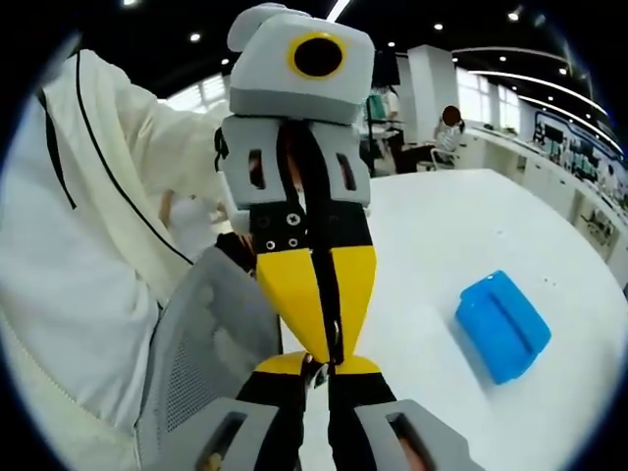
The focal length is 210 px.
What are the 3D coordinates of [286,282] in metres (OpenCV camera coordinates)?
(-0.011, 0.010, 0.071)

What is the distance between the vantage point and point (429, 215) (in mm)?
511

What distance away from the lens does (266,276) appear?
2.80 inches

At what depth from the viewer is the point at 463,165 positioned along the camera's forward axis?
2484 mm

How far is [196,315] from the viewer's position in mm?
234

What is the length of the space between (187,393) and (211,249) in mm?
216

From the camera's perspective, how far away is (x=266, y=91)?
0.258 ft

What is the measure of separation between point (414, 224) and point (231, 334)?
47.4 cm

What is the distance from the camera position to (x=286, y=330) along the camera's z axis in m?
0.320

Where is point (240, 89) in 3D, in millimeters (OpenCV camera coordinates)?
(-37, -80, 74)

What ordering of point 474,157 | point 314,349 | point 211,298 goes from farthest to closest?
point 474,157, point 211,298, point 314,349

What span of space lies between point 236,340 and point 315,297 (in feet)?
0.826

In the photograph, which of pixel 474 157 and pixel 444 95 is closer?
pixel 474 157

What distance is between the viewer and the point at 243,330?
0.287 metres

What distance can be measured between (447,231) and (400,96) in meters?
4.669

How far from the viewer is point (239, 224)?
81 millimetres
